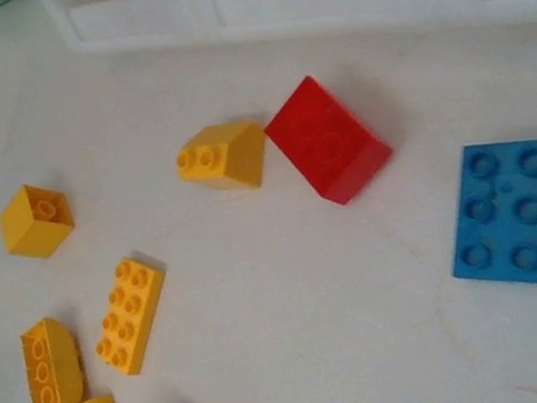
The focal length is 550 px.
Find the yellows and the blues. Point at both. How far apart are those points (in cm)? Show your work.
Yellows: pixel (130, 315), depth ≈ 31.8 cm
Blues: pixel (511, 207), depth ≈ 18.1 cm
Gap across the image ≈ 15.9 cm
Depth gap = 31.8 - 18.1 = 13.7 cm
Straight-line distance = sqrt(gap across the image^2 + depth gap^2) = sqrt(15.9^2 + 13.7^2) = 21.0 cm
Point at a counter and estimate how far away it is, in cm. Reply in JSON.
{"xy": [350, 333], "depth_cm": 23.8}
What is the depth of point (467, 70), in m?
0.216
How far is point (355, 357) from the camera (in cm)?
23.5
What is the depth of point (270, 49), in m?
0.283
